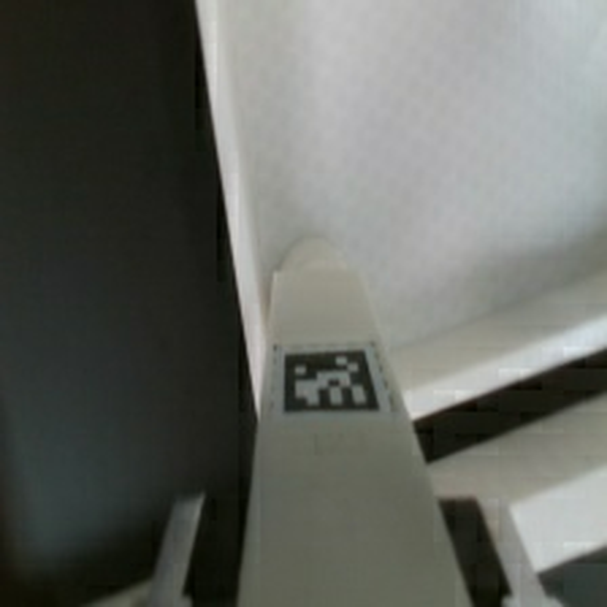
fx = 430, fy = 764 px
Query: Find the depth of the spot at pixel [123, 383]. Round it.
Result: ~18 cm
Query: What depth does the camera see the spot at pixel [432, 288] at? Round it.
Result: ~18 cm
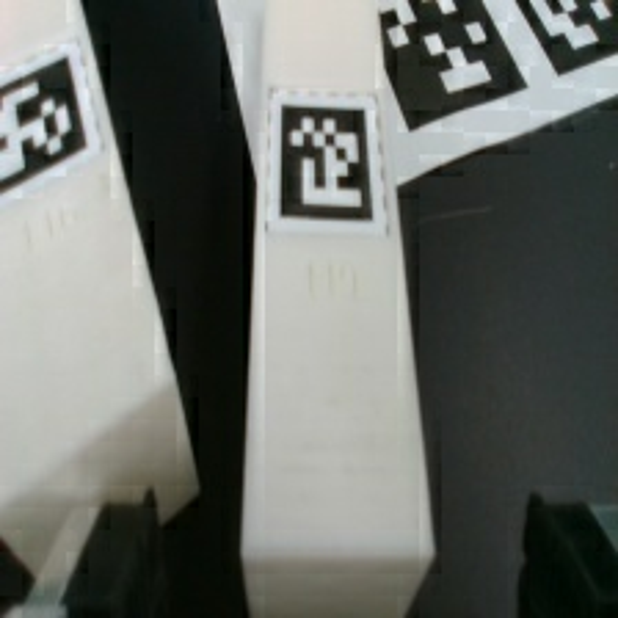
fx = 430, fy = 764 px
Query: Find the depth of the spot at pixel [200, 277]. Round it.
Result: ~12 cm
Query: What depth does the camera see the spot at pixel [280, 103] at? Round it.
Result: ~10 cm
